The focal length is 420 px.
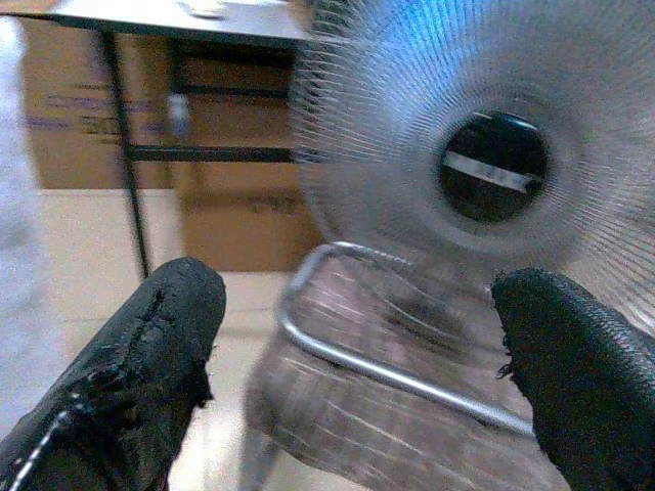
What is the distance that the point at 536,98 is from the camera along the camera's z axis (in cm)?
33.6

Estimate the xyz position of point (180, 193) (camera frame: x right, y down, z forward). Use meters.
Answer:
(-0.348, -0.114, 0.981)

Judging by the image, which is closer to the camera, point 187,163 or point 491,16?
point 491,16

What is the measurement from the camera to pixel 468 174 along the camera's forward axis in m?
0.35

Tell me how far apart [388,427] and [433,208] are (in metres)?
0.28

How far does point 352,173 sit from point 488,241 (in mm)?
147

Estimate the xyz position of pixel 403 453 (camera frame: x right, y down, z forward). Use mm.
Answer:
(87, 243, 478)

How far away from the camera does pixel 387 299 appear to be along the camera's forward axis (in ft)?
2.16

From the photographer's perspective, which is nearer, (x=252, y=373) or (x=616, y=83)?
(x=616, y=83)

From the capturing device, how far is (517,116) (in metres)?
0.34

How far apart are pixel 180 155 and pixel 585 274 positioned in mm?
681

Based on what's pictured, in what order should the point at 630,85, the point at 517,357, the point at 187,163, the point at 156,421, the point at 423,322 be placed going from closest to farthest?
the point at 156,421
the point at 517,357
the point at 630,85
the point at 423,322
the point at 187,163

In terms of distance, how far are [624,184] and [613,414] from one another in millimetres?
348

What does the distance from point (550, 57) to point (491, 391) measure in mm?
408

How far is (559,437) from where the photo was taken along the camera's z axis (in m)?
0.08

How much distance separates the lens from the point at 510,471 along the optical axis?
46.2 cm

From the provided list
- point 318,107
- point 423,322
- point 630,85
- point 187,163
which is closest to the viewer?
point 630,85

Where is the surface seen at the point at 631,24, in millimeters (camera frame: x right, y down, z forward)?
(223, -160, 307)

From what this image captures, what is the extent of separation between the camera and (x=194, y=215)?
3.372ft

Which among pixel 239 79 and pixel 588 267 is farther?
pixel 239 79

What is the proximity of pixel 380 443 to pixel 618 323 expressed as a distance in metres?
0.47

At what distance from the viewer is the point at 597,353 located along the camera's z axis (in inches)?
2.71

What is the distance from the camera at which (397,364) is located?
0.56 m
